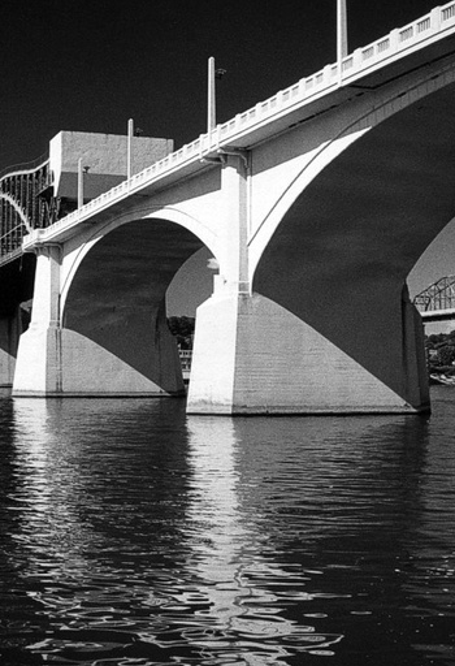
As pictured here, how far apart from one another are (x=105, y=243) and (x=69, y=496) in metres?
44.8

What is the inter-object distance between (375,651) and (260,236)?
3312 centimetres

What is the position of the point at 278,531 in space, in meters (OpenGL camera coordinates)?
(0.69, -2.65, -12.93)

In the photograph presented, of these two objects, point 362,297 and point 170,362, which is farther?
point 170,362

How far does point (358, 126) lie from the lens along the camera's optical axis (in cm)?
3357

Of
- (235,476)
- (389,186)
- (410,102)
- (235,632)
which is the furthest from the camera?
(389,186)

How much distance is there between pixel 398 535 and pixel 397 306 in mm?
32727

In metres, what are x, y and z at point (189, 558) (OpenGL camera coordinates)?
(-0.44, -2.60, -11.09)

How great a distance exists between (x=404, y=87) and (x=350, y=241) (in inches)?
416

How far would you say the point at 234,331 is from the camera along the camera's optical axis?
130 feet

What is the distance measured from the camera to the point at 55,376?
2589 inches

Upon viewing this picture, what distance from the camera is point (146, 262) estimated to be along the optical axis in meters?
64.3

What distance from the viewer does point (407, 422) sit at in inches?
1494

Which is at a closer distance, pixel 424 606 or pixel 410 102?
pixel 424 606

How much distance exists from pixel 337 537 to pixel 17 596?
15.5 ft

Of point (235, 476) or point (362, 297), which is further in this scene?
point (362, 297)

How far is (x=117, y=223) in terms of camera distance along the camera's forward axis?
186ft

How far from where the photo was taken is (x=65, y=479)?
19.0 metres

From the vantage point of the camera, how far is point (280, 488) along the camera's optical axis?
57.4 feet

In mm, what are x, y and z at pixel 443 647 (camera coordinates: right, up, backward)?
(1714, -2488, -7702)

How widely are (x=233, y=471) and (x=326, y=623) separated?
1182cm

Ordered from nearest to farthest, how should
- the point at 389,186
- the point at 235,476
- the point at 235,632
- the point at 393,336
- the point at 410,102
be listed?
the point at 235,632 → the point at 235,476 → the point at 410,102 → the point at 389,186 → the point at 393,336

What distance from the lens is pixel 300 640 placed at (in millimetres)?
7815
